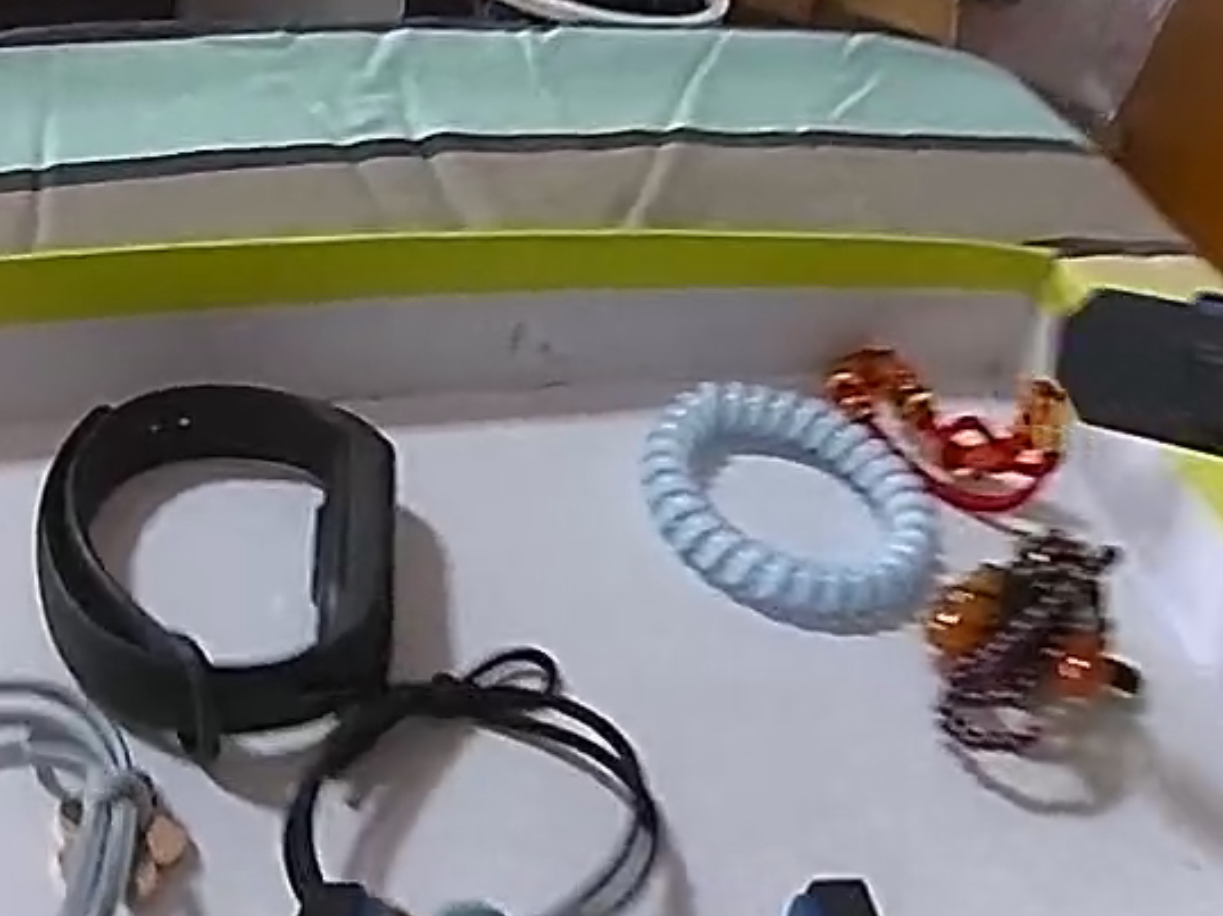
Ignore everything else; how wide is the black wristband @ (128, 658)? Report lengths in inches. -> approximately 2.0 in
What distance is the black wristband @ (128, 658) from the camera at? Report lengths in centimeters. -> approximately 17.8 cm
